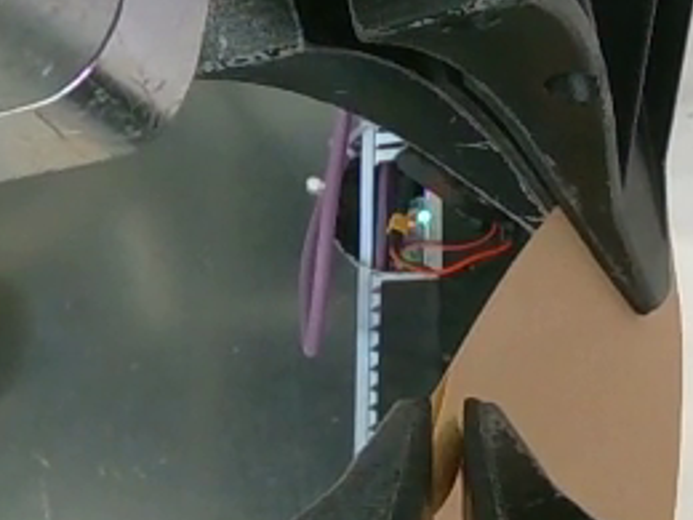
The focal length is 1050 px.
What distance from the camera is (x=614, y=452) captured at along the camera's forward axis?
0.21 m

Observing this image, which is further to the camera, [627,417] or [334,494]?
[627,417]

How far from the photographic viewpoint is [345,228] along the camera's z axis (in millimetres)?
596

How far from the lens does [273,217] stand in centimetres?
61.1

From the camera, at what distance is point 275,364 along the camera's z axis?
58.1 cm

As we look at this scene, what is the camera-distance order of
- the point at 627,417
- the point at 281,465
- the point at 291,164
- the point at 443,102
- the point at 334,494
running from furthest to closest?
1. the point at 291,164
2. the point at 281,465
3. the point at 627,417
4. the point at 443,102
5. the point at 334,494

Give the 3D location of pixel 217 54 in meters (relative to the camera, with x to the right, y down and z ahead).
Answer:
(-0.018, -0.029, 0.151)

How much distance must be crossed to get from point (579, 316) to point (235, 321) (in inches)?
16.36

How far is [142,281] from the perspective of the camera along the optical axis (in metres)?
0.63

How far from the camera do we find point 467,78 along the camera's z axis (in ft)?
0.51

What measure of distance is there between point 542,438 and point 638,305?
40 mm

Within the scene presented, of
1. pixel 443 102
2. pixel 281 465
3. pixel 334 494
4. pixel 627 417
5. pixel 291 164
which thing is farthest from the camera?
pixel 291 164

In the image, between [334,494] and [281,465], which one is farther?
[281,465]

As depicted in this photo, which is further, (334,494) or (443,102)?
(443,102)

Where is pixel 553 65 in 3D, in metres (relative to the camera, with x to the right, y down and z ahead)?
(0.030, -0.028, 0.152)

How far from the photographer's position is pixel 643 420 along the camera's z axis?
0.22 m

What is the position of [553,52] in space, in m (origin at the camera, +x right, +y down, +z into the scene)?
(0.030, -0.030, 0.148)

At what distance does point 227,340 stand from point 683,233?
0.26 meters

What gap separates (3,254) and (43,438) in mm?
123

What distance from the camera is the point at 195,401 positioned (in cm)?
58.9

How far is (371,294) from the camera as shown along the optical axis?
0.58m

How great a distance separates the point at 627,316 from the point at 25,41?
15.6 centimetres

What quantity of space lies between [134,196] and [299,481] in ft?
0.69
